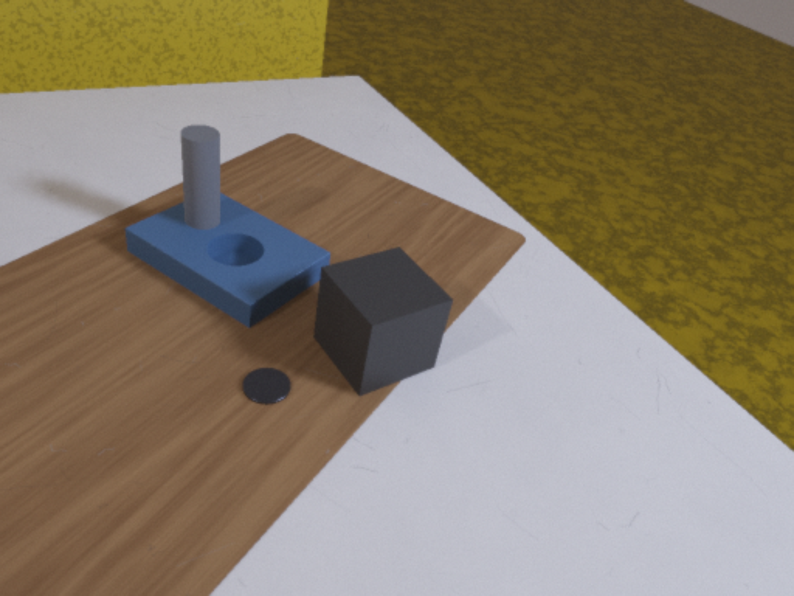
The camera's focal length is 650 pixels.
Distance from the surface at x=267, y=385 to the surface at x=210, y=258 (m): 0.098 metres
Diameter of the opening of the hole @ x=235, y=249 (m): 0.035 metres
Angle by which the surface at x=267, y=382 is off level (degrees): 0°
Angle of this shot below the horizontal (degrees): 38°
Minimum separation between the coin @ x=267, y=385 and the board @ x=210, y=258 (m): 0.035 metres
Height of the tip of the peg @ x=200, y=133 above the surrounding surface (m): 0.062 metres
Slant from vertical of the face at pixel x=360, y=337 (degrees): 0°
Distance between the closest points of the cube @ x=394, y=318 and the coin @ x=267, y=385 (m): 0.029 metres
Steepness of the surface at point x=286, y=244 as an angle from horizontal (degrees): 0°
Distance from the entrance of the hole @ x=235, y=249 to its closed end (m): 0.015 metres
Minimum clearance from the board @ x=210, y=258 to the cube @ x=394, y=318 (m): 0.032 metres
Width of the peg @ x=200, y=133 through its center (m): 0.023 metres
